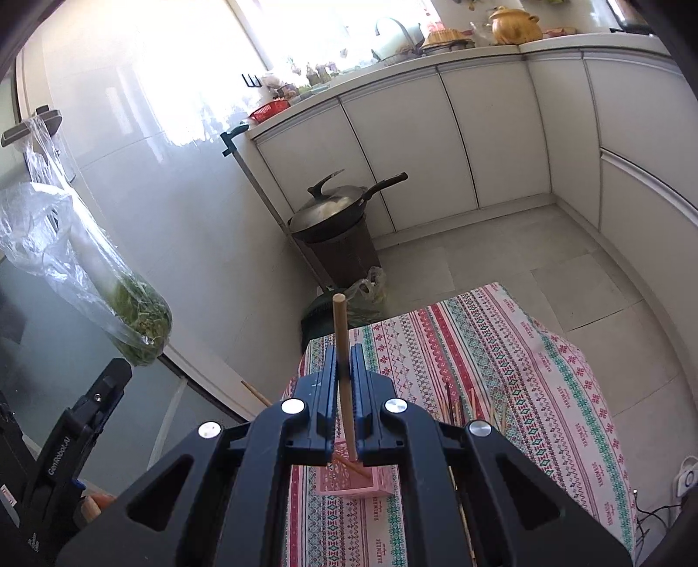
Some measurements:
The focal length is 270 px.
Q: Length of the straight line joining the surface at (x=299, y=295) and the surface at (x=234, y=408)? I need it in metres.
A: approx 0.65 m
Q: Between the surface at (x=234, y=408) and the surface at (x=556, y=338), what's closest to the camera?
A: The surface at (x=556, y=338) is nearer.
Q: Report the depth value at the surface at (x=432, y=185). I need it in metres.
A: It's about 1.03 m away.
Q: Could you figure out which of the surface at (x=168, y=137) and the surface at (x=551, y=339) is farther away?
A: The surface at (x=168, y=137) is the more distant one.
